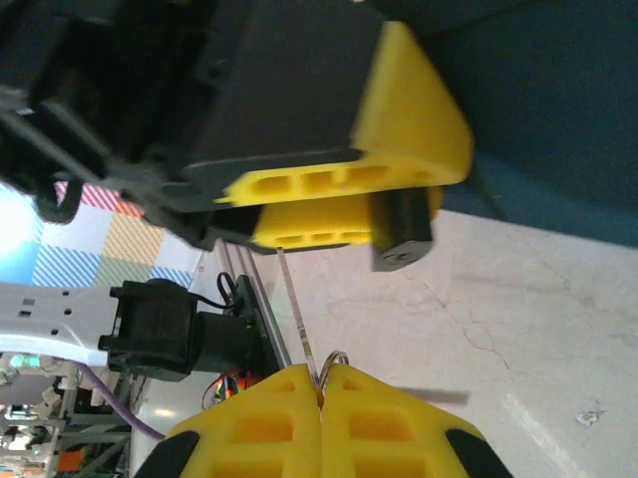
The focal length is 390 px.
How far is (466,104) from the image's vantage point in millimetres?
108

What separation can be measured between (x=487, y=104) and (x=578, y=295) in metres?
0.116

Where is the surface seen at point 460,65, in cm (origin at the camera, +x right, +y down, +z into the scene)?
(3.8, -4.6, 10.1)

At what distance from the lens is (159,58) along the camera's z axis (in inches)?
3.62

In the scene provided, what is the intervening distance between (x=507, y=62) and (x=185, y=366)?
0.364 metres

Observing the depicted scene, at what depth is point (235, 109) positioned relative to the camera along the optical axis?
0.084 metres

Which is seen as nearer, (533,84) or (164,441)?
(164,441)

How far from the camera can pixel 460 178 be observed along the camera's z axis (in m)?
0.106

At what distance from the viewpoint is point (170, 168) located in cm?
9.0

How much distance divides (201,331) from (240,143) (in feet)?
1.122

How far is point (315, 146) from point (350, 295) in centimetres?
24.4

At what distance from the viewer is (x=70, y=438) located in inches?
119.06

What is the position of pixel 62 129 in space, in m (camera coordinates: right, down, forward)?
(-0.054, -0.024, 0.083)

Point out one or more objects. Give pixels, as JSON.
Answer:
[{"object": "key", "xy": [297, 312]}, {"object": "wire ring", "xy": [338, 358]}]

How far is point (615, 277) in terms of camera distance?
16.2 centimetres

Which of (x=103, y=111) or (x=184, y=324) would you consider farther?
(x=184, y=324)

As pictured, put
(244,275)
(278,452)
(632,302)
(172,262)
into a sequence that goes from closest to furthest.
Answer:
1. (278,452)
2. (632,302)
3. (244,275)
4. (172,262)

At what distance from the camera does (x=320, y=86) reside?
0.084 m
